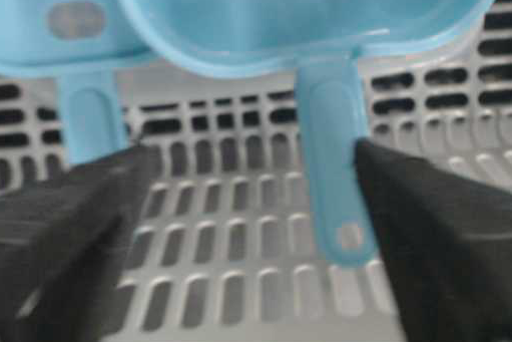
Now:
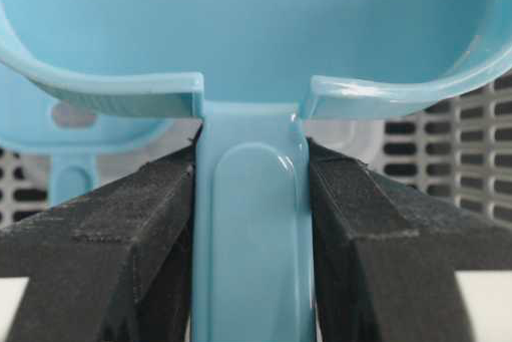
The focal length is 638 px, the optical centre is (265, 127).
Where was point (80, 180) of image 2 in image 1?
[97, 102]
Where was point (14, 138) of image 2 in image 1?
[8, 59]
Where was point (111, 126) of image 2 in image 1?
[125, 32]
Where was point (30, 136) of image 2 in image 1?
[27, 54]
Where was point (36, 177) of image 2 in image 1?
[46, 99]
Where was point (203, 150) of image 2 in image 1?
moved
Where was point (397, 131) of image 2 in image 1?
out of view
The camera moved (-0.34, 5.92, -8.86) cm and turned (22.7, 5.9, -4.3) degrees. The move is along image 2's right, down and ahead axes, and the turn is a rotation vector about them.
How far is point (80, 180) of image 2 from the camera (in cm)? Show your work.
Same point in image 1: (97, 102)
Lens distortion: small
Without the rotation = (97, 102) rotated by (-22.7, -5.9, 4.3) degrees = (3, 352)
Parallax in y = 352 - 180 = 172 px
Pixels from centre = 352 - 127 = 225 px
Depth = (focal length * move down - pixels from centre * move ahead) / parallax = (638 * 5.92 - 225 * (-8.86)) / 172 = (3776.96 - (-1993.5)) / 172 = 5770.46 / 172 = 33.5 cm
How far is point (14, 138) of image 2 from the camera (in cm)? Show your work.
Same point in image 1: (8, 59)
Lens distortion: small
Without the rotation = (8, 59) rotated by (-22.7, -5.9, 4.3) degrees = (-86, 296)
Parallax in y = 296 - 138 = 158 px
Pixels from centre = 296 - 127 = 169 px
Depth = (focal length * move down - pixels from centre * move ahead) / parallax = (638 * 5.92 - 169 * (-8.86)) / 158 = (3776.96 - (-1497.34)) / 158 = 5274.3 / 158 = 33.4 cm
